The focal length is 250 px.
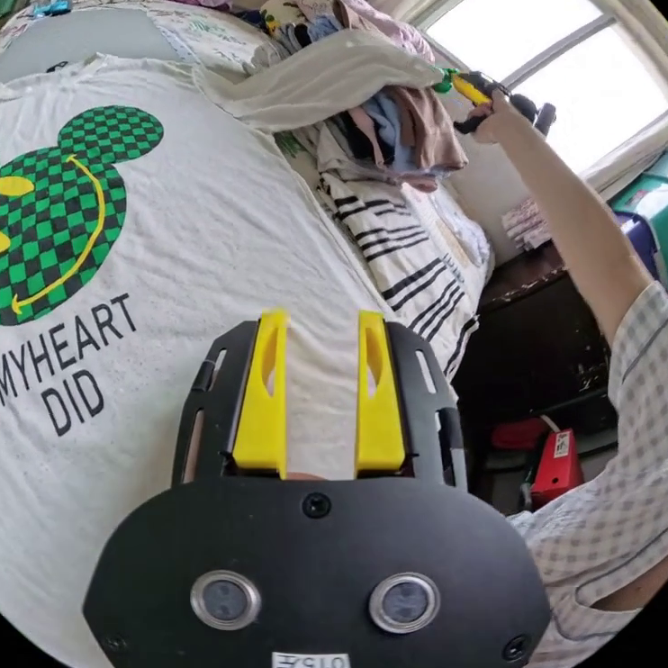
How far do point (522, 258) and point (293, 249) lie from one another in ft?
4.637

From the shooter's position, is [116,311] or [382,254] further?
[382,254]

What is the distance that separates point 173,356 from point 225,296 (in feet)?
0.208

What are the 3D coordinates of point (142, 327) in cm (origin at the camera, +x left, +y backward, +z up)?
(12.8, -14.1, 0.2)

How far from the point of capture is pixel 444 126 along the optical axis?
388 mm

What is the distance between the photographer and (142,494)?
108 mm

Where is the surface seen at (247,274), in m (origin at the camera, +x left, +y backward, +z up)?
(0.076, -0.208, 0.051)

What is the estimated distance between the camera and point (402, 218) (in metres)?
0.488

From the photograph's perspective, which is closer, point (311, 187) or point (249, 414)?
point (249, 414)

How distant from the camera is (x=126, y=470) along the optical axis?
0.353 ft

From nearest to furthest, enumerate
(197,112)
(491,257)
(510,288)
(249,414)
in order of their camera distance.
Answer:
(249,414)
(197,112)
(510,288)
(491,257)

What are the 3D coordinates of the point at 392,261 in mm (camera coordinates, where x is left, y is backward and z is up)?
(-96, -390, 115)

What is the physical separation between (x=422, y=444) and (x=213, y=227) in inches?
8.92

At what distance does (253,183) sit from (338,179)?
17.2cm

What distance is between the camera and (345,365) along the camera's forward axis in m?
0.242

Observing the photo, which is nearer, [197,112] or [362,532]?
[362,532]

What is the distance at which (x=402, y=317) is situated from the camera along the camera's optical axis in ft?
1.203

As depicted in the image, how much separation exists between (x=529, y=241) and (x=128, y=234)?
155.1cm

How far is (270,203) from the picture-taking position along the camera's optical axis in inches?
9.97

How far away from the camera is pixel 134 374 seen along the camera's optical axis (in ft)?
0.425

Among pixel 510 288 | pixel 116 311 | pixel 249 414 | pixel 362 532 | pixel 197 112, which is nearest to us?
pixel 362 532

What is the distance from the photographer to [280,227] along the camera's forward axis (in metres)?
0.251

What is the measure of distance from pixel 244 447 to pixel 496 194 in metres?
1.723
